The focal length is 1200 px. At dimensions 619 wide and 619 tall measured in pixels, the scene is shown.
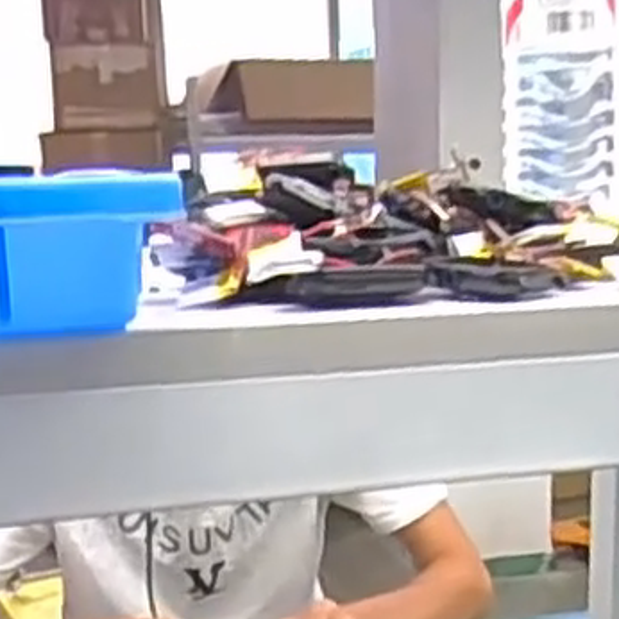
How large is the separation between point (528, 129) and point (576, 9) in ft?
0.223

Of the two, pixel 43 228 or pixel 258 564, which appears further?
pixel 258 564

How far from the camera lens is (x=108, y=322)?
346 mm

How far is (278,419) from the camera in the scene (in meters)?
0.387

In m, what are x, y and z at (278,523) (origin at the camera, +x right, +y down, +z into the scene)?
(-0.032, 0.214, 1.190)

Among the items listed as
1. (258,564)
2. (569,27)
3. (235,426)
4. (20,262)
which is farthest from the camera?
(258,564)

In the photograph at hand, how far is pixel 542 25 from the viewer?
671mm

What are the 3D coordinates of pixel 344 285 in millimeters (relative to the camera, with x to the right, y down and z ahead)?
(11, -7, 390)

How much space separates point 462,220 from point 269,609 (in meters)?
0.834

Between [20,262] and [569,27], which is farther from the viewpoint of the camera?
[569,27]

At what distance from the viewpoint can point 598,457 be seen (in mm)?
415

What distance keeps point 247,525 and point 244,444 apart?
81.5 centimetres

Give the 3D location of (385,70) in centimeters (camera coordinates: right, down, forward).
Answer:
(17.7, -54.7, 287.6)

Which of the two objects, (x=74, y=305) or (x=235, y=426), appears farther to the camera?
(x=235, y=426)

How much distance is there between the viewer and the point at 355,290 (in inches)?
15.34

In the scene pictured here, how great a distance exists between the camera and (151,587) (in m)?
1.146

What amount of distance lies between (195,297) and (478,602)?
83.9cm

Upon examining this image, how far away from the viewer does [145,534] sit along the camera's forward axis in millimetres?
1142

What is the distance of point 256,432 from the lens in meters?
0.386

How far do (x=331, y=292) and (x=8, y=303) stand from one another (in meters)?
0.107

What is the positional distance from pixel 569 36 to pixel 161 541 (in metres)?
0.676

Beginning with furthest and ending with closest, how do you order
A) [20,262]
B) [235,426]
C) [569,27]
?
[569,27]
[235,426]
[20,262]

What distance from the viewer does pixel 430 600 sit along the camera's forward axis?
112.4 centimetres
